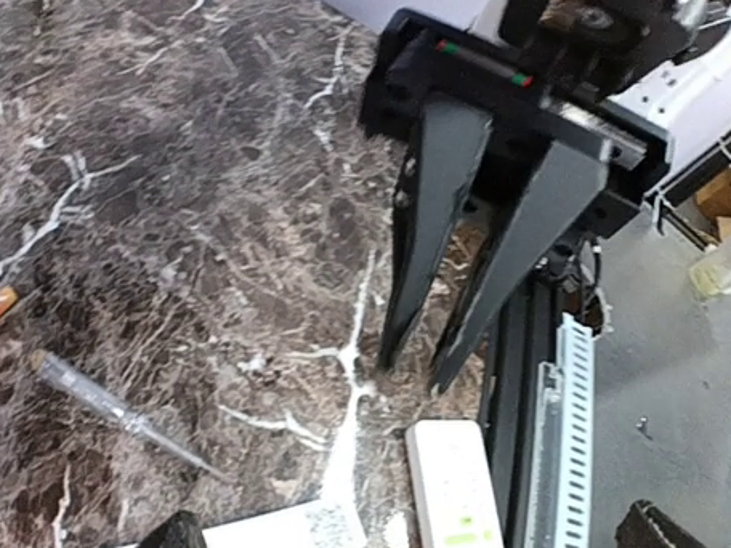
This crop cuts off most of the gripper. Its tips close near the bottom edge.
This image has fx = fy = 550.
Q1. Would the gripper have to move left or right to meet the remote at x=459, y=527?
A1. right

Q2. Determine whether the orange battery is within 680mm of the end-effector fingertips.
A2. yes

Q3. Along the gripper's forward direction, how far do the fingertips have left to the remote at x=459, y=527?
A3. 160mm

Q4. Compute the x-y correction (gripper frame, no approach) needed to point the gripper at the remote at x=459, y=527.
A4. right 34mm, then down 206mm

